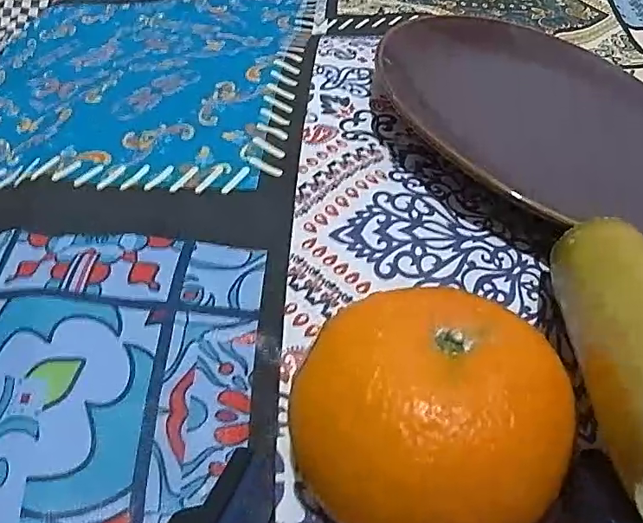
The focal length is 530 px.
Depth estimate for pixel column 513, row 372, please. about 9.5 centimetres
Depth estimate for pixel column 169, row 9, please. about 36.1 centimetres
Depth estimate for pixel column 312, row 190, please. about 18.9 centimetres
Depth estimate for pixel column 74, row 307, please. about 14.8 centimetres
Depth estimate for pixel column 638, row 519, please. about 7.2 centimetres
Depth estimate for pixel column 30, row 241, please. about 16.9 centimetres
